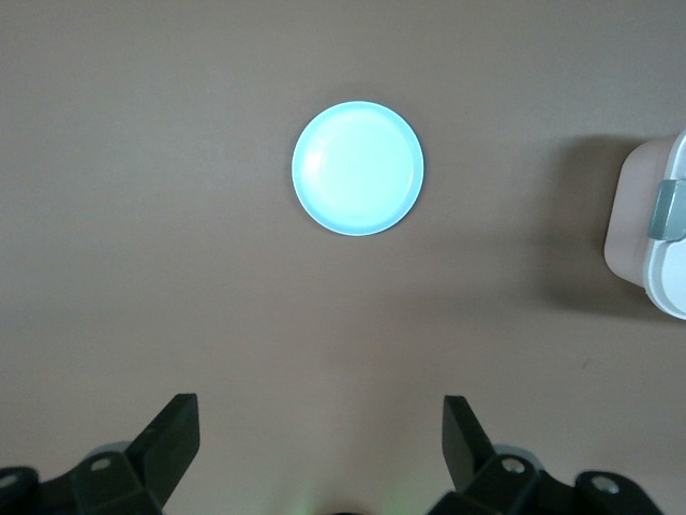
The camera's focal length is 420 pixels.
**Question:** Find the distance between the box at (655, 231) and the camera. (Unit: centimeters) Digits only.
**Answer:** 45

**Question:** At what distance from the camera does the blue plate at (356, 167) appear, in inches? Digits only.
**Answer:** 23

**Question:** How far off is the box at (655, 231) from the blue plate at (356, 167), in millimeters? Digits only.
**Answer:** 369

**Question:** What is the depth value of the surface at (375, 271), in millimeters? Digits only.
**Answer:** 625

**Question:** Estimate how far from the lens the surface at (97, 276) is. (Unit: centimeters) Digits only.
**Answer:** 64

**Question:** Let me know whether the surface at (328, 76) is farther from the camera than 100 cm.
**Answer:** No.

